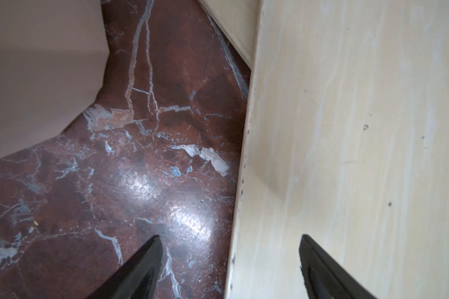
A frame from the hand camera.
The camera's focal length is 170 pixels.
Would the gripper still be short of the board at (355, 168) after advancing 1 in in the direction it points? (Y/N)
Y
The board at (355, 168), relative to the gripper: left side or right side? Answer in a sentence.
Relative to my fingers, the board at (355, 168) is on my right.
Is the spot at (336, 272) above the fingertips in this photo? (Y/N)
N.
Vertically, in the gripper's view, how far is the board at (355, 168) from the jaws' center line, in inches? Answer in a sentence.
In gripper coordinates, the vertical delta from the gripper's pointing axis to the board at (355, 168) is 0.3 in up.
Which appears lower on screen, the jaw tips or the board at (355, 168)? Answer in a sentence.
In the photo, the jaw tips appear lower than the board at (355, 168).
